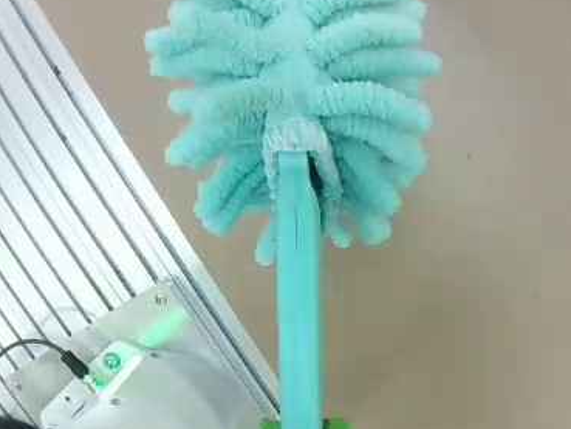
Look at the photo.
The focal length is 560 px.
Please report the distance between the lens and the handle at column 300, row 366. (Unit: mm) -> 117 millimeters
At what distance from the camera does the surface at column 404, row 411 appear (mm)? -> 365 millimeters
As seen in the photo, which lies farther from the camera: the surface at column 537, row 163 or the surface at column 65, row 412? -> the surface at column 65, row 412
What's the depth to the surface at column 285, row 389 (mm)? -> 117 millimeters
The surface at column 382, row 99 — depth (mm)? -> 121 millimeters
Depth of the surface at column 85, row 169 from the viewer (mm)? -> 499 millimeters
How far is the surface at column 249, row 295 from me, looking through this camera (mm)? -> 358 millimeters
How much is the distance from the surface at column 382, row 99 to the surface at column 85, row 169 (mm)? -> 431 millimeters
